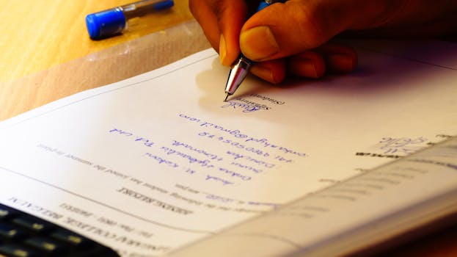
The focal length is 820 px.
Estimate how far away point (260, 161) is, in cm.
32.1
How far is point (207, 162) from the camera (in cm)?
32.4
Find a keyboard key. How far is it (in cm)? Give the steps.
Pixel: (33, 224)
Edge pixels: (12, 219), (51, 227)
Size in the image = sqrt((51 - 12)^2 + (227 - 219)^2) = 40 px
Real size: about 1.4 cm
Depth = focal length * real size / size in the image = 820 * 1.4 / 40 = 28.7 cm
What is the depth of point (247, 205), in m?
0.29
